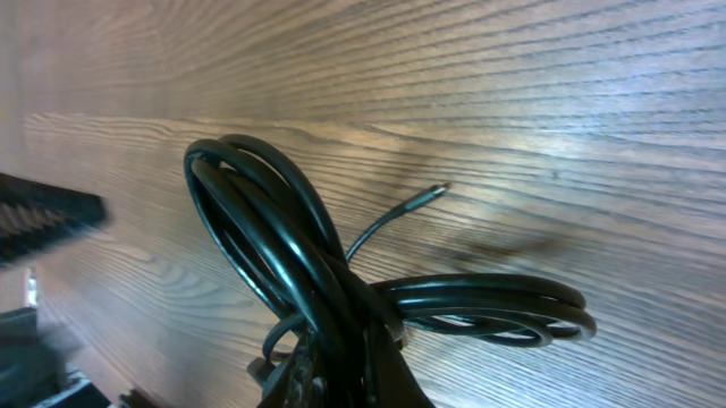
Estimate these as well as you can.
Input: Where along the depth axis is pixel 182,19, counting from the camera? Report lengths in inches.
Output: It's roughly 14.2 inches from the lens.
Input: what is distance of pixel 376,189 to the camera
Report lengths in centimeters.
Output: About 25.2 centimeters from the camera.
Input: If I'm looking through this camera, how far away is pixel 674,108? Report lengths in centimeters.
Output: Somewhere near 16.0 centimeters.
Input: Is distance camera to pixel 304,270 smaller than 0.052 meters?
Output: nope
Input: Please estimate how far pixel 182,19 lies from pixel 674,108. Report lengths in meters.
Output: Roughly 0.399 meters in a straight line.
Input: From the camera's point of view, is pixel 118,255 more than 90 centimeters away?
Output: nope
